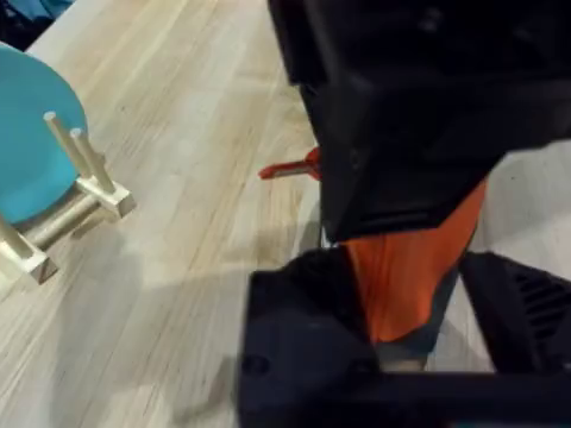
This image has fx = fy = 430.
Quick check: how far is the wooden dowel rack @ (5,228) from the spot at pixel (163,320)?
[1] 23 cm [2] 11 cm
2

How far is the spot at pixel (29,189) to the spot at pixel (45,366)?
[1] 12 cm [2] 19 cm
1

Can you tell how far the wooden dowel rack @ (5,228) is from the camera?
[1] 40 cm [2] 17 cm [3] 61 cm [4] 26 cm
4

Could you figure out which of the spot at pixel (548,209) and the spot at pixel (31,396) is farther away?
[1] the spot at pixel (31,396) [2] the spot at pixel (548,209)
2

I want to know how far the spot at pixel (163,320) is from the camera.
[1] 6 cm [2] 27 cm [3] 12 cm
2

